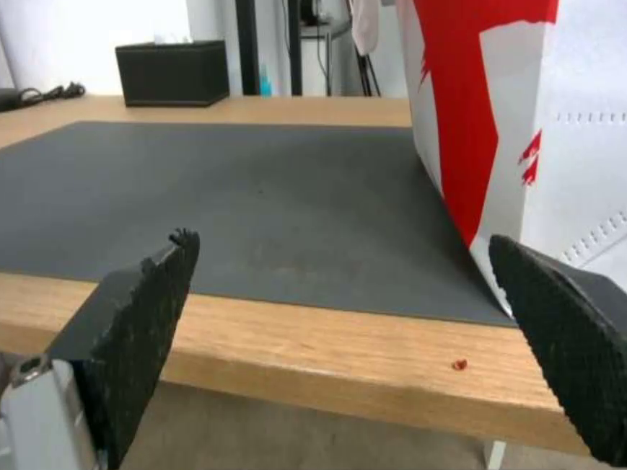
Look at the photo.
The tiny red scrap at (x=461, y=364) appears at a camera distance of 0.224 m.
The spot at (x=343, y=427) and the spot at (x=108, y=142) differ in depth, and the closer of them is the spot at (x=108, y=142).
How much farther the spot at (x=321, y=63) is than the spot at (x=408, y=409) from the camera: 1.714 m.
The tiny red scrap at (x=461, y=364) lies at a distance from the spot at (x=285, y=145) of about 0.386 m.
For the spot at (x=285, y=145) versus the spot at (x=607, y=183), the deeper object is the spot at (x=285, y=145).
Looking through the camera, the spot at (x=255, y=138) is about 0.581 m away.
